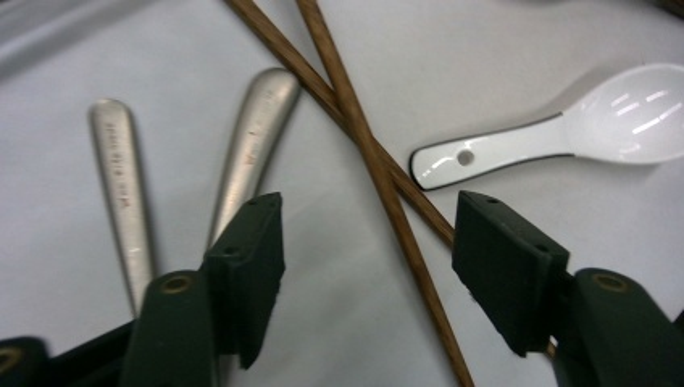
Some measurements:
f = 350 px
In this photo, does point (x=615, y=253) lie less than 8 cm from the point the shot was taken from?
nope

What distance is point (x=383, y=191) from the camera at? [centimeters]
13.4 cm

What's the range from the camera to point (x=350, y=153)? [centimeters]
13.8 cm

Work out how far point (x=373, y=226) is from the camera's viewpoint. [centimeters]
13.6 cm

